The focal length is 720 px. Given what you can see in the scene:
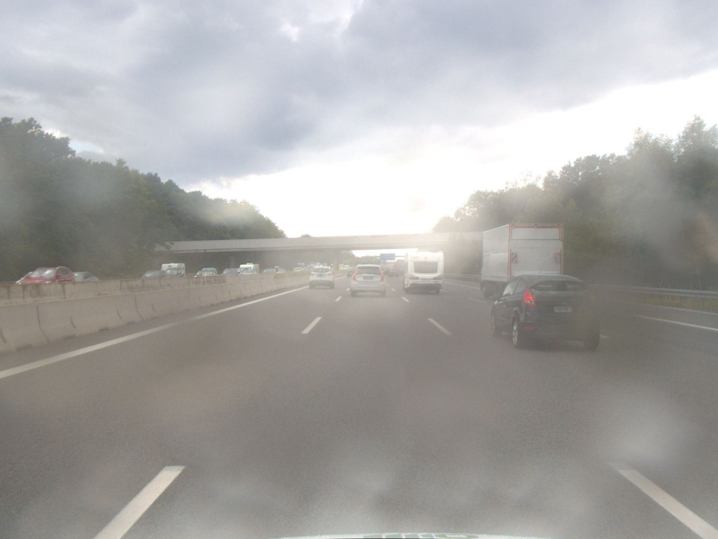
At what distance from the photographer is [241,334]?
17.8 metres

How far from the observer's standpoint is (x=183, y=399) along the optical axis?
879cm

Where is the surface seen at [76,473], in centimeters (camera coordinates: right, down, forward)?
(-220, 151, 572)

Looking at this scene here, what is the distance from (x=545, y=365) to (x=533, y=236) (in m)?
20.0

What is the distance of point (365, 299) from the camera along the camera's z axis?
126ft

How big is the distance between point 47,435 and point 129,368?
182 inches

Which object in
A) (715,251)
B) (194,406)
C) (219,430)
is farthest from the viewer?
(715,251)

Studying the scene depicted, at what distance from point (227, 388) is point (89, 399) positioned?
5.73 ft

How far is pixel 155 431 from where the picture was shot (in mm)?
7115

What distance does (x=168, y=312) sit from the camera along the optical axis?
2294 centimetres

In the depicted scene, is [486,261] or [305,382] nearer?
[305,382]

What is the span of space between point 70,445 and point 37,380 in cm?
426

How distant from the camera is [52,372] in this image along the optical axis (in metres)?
11.1

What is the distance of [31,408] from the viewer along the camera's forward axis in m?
8.30

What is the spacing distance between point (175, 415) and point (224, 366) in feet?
12.9

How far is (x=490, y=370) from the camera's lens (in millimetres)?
11611

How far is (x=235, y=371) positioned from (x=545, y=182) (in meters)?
23.3

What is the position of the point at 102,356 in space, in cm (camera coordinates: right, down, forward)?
(-455, 148, 1304)

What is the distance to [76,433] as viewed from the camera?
6.95 meters

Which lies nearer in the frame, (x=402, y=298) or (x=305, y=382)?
(x=305, y=382)

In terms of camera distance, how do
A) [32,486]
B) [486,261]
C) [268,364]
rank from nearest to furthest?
1. [32,486]
2. [268,364]
3. [486,261]

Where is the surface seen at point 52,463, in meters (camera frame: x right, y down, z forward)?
(-2.47, 1.49, 5.94)

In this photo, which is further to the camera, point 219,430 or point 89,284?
point 89,284
